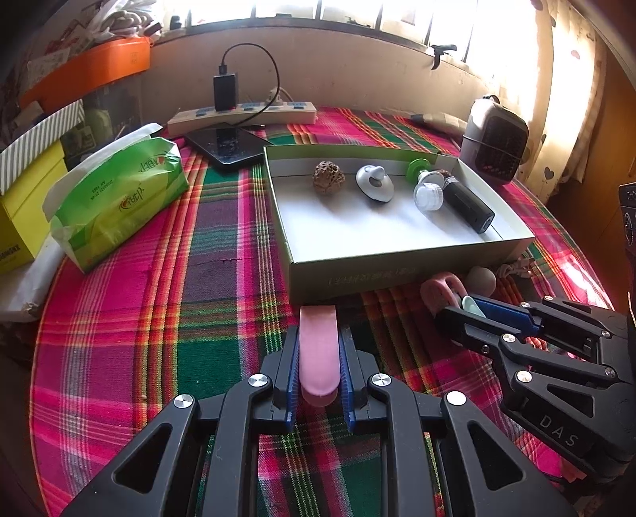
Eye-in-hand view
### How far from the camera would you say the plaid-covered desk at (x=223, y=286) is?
Maybe 0.146 m.

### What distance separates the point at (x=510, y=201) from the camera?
0.293 m.

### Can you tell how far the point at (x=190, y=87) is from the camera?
That's 0.361 m.

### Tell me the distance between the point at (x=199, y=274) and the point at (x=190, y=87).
Estimated: 0.486 m.

